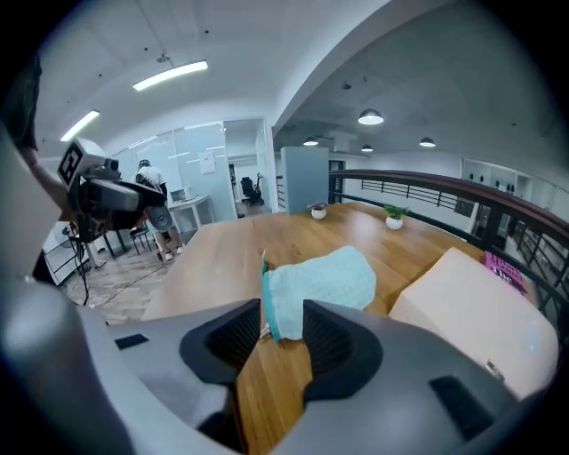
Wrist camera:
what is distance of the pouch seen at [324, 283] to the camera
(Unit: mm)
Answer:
196 millimeters.
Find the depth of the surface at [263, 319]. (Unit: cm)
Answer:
18.4 centimeters.
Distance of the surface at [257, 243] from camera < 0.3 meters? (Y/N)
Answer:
N.
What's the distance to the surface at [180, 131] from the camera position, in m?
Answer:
1.968 meters.
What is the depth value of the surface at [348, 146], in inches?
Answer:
181.5 inches.
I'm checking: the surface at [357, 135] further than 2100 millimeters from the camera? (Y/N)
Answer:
Y.
